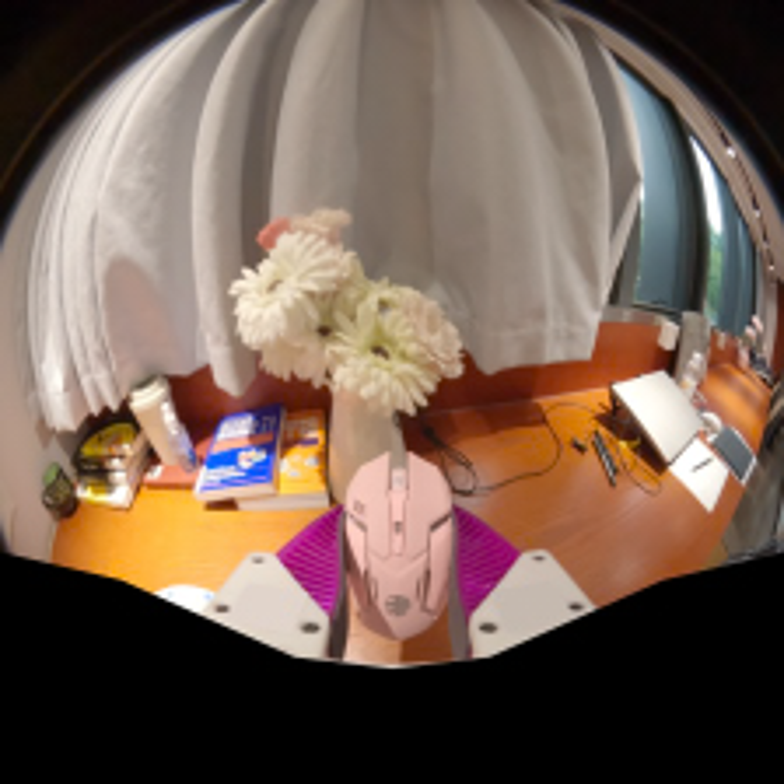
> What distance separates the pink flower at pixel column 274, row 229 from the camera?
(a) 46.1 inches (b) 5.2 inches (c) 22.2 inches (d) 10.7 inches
d
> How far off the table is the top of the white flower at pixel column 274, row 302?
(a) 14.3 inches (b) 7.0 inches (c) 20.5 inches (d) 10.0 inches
a
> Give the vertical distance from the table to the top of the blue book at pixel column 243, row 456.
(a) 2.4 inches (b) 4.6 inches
a
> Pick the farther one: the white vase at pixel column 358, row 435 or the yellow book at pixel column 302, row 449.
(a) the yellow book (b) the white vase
a
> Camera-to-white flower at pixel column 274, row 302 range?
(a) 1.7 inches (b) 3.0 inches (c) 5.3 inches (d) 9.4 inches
d
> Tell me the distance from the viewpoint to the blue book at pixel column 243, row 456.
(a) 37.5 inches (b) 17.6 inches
b
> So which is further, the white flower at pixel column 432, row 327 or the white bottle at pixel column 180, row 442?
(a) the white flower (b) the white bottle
b
